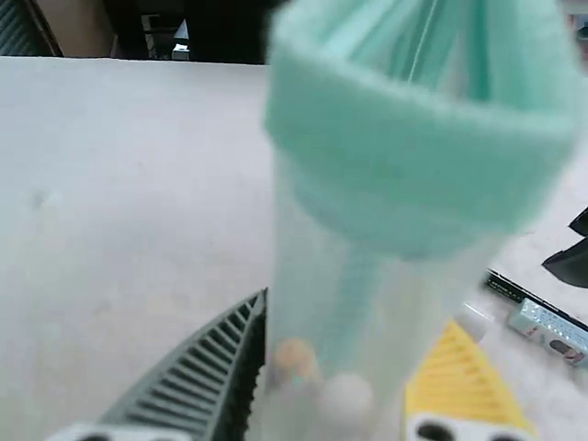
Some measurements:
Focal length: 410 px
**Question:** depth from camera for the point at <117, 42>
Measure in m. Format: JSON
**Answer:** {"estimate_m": 1.201}

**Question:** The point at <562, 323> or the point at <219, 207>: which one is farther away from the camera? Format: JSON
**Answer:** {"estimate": "point at <219, 207>"}

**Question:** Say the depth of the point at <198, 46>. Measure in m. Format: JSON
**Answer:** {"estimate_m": 0.619}

